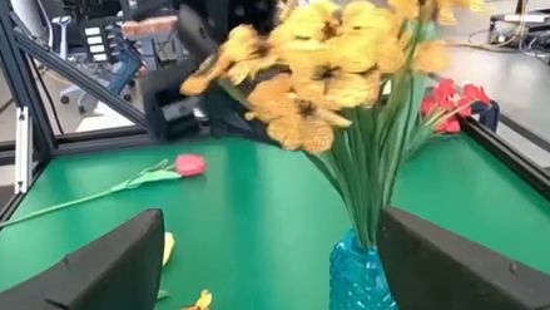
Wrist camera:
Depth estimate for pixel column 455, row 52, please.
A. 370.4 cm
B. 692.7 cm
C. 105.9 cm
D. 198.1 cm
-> A.
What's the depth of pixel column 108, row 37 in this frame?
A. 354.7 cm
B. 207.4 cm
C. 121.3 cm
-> B.
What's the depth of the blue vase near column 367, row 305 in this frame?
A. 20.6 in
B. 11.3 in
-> B.
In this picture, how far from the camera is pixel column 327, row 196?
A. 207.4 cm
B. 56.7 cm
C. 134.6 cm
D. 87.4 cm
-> B.
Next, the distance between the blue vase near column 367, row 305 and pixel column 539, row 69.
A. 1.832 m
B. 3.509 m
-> B.
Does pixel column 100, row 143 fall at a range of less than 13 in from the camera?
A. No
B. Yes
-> A.
